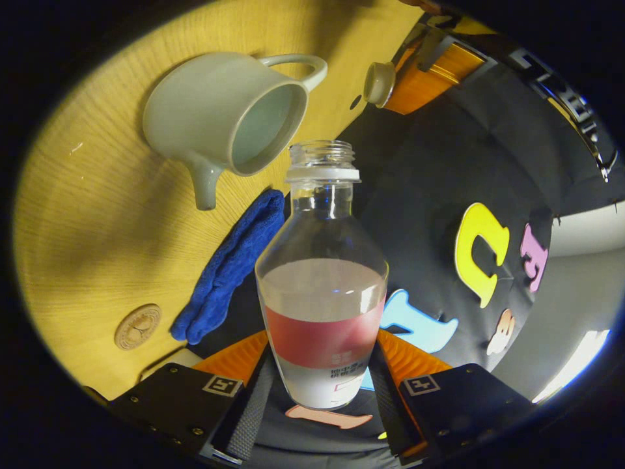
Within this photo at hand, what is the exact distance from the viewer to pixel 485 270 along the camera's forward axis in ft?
1.612

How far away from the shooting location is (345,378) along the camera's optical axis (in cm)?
8.3

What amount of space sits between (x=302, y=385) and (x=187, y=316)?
26.5 centimetres

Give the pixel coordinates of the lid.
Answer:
(379, 83)

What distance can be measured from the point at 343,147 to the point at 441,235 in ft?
1.807

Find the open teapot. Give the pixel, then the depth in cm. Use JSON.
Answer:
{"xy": [225, 117], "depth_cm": 7.3}

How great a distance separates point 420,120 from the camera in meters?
0.465

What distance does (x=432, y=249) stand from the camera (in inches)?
19.28

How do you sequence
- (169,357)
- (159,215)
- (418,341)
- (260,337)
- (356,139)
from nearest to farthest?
(260,337), (159,215), (169,357), (418,341), (356,139)

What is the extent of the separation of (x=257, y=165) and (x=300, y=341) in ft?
0.343

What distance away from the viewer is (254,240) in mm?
330

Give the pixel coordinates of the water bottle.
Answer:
(321, 286)

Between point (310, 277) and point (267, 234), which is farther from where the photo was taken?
point (267, 234)

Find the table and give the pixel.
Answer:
(99,228)

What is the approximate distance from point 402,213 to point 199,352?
25.73 inches

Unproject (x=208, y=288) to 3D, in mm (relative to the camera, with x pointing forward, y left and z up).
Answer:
(290, 167, -96)

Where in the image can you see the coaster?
[137, 326]

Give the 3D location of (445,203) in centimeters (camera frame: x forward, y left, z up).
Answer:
(52.5, -39.7, 10.9)

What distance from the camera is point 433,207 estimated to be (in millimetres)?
516

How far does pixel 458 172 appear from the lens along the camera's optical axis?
20.08 inches

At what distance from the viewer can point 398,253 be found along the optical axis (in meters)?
0.480

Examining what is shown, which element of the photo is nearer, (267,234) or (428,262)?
(267,234)
